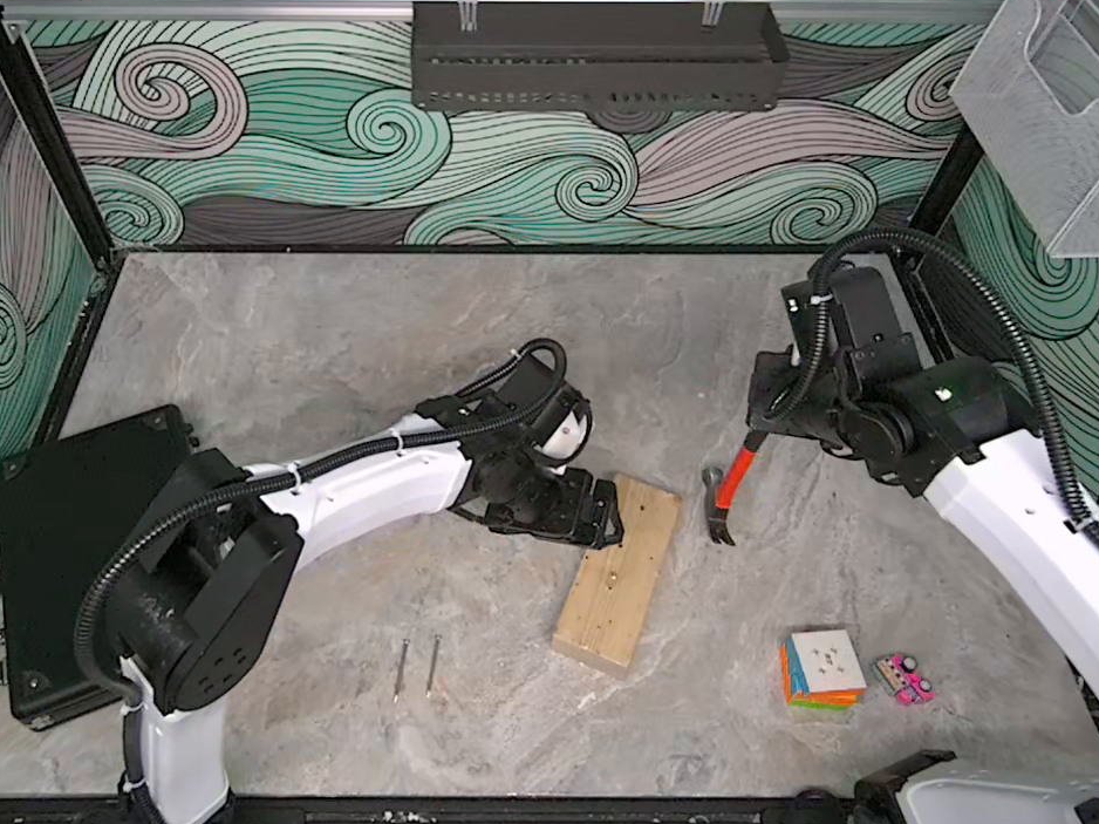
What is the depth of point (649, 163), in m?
1.179
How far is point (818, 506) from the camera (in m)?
0.974
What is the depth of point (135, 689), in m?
0.537
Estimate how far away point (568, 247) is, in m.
1.277
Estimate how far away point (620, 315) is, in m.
1.159
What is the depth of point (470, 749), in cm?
80.9
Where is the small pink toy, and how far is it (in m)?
(899, 672), 0.830 m
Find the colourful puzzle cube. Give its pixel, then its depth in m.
(818, 671), 0.803 m
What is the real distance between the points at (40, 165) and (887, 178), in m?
1.151
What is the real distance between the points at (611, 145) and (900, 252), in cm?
48.3
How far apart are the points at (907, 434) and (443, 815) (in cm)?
54.8
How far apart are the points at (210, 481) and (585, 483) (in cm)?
38.5
